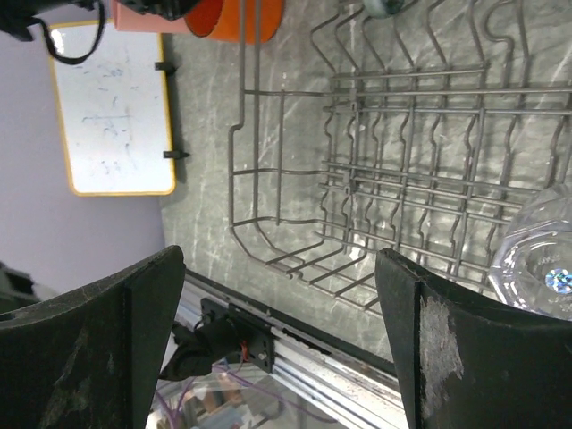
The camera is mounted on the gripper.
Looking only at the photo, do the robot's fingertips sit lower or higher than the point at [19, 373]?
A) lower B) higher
B)
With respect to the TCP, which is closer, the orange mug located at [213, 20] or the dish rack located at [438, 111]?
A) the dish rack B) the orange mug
A)
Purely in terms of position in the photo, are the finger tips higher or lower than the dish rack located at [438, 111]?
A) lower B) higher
A)
